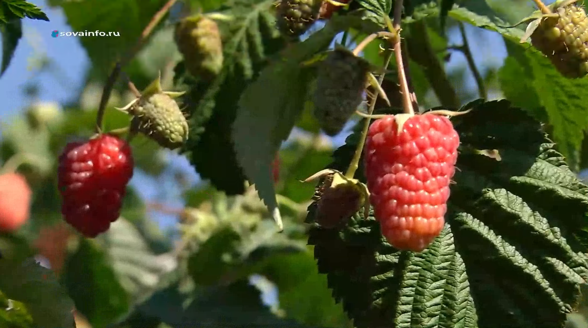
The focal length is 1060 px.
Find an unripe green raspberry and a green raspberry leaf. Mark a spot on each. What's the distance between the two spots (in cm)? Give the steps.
Unripe green raspberry: at (339, 89), depth ~ 22.6 cm
Green raspberry leaf: at (276, 111), depth ~ 23.3 cm
Difference across the image ~ 1.4 cm
Depth difference = 23.3 - 22.6 = 0.7 cm
Straight-line distance = sqrt(difference across the image**2 + depth difference**2) = sqrt(1.4**2 + 0.7**2) = 1.6 cm
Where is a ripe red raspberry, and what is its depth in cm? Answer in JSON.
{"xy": [411, 176], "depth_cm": 23.9}
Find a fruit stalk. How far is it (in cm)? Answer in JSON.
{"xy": [366, 124], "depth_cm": 25.3}
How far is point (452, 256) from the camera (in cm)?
26.7
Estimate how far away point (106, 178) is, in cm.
30.6
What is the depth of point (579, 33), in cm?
25.7
